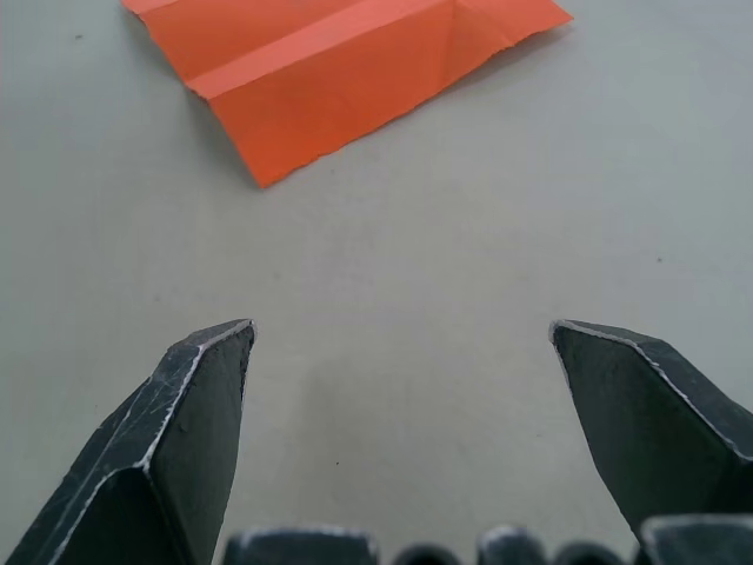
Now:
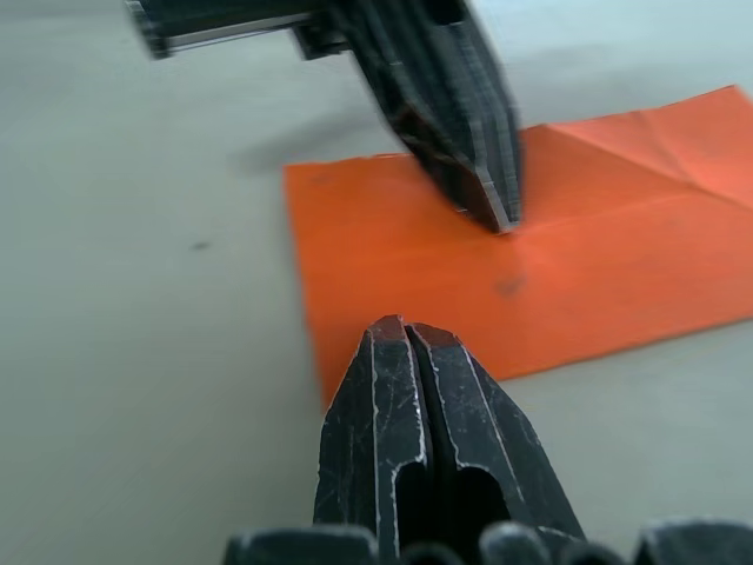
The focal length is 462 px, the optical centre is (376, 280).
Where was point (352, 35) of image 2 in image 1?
out of view
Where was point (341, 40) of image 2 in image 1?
out of view
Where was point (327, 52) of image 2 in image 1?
out of view
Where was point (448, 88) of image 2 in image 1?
out of view
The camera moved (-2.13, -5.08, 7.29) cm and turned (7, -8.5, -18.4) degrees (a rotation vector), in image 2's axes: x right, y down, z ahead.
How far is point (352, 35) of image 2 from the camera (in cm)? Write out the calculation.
Match in image 1: out of view, so can't triangulate
Depth ≈ 11.3 cm
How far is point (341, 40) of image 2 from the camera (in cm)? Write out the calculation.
Match in image 1: out of view, so can't triangulate
Depth ≈ 12.8 cm
